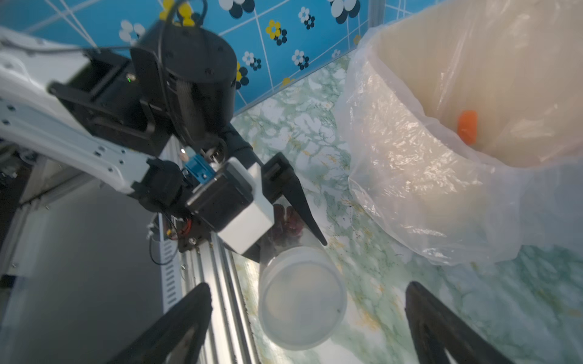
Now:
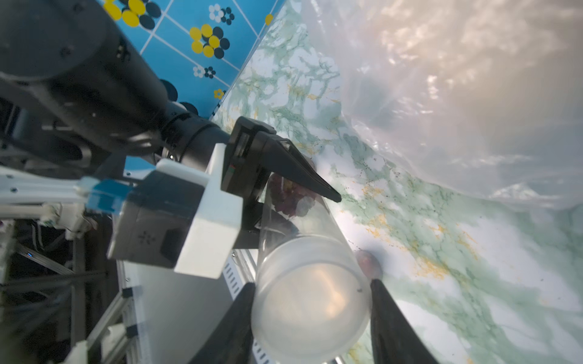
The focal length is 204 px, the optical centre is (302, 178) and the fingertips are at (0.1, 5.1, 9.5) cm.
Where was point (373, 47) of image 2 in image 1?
[383, 155]
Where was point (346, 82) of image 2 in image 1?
[357, 162]
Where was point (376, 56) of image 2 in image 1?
[383, 160]
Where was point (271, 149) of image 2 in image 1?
[292, 183]
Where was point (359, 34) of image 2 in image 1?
[377, 146]
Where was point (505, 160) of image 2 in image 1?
[432, 233]
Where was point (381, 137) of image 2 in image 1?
[371, 201]
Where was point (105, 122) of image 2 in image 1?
[199, 119]
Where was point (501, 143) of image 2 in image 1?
[432, 224]
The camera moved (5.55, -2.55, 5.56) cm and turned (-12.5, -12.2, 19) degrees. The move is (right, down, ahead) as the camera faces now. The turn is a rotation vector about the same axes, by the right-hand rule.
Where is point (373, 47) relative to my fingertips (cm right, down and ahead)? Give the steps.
Same point in image 1: (383, 155)
Lens distortion: small
Corrected for the turn = (383, 155) rotated by (12.5, 12.2, -19) degrees = (423, 64)
Parallax in x = 423 − 373 = 50 px
Pixels from centre = 423 − 302 = 121 px
Depth = (focal length × move right − pixels from centre × move ahead) ÷ parallax = (204 × 5.55 − 121 × 5.56) ÷ 50 = (1132.2 − 672.76) ÷ 50 = 459.44 ÷ 50 = 9.2 cm
Right of the camera ≈ 3.2 cm
Down from the camera ≈ -5.5 cm
From the fingertips = (right, down, depth) − fingertips = (3.2, -5.5, 9.2) − (0.1, 5.1, 9.5) = (3.1, -10.6, -0.3) cm
Between the fingers? no
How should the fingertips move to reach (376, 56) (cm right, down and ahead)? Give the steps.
Same point in image 1: (383, 160)
Lens distortion: small
Corrected for the turn = (383, 160) rotated by (12.5, 12.2, -19) degrees = (425, 70)
Parallax in x = 425 − 376 = 49 px
Pixels from centre = 425 − 302 = 123 px
Depth = (focal length × move right − pixels from centre × move ahead) ÷ parallax = (204 × 5.55 − 123 × 5.56) ÷ 49 = (1132.2 − 683.88) ÷ 49 = 448.32 ÷ 49 = 9.1 cm
Right of the camera ≈ 3.3 cm
Down from the camera ≈ -5.1 cm
From the fingertips = (right, down, depth) − fingertips = (3.3, -5.1, 9.1) − (0.1, 5.1, 9.5) = (3.2, -10.2, -0.4) cm
Between the fingers? no
